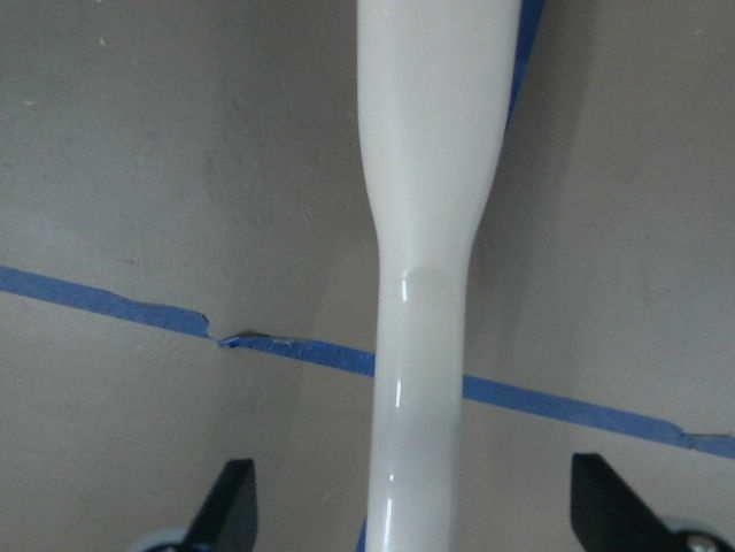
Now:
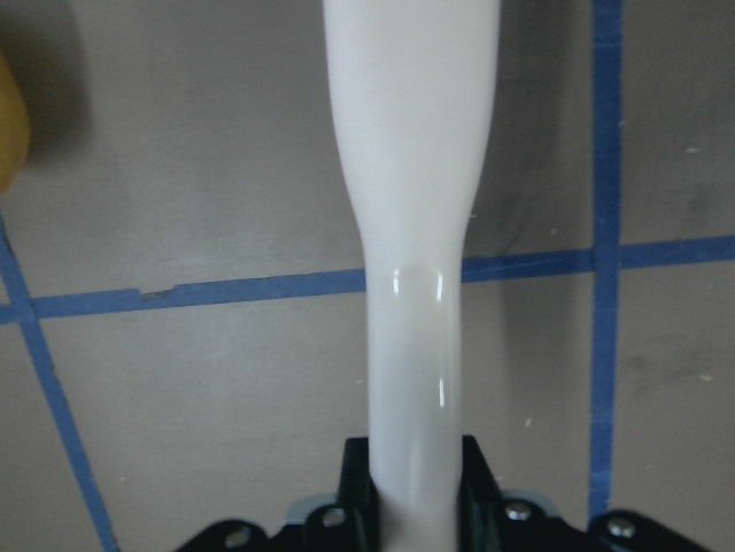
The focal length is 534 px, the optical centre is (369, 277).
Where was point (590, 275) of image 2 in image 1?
out of view
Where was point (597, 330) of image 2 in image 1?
out of view
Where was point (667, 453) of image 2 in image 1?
out of view
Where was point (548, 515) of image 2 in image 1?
on the gripper
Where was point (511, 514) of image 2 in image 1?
on the gripper
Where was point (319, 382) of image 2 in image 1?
out of view
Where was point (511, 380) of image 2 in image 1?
out of view
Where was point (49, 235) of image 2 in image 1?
out of view
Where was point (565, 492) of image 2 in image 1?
out of view
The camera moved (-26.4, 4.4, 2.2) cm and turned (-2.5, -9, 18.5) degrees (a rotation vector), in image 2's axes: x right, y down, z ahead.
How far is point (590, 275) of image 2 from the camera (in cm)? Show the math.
Same point in image 1: out of view, so can't triangulate
Depth ≈ 20.7 cm
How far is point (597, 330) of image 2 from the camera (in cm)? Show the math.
Same point in image 1: out of view, so can't triangulate
Depth ≈ 21.5 cm
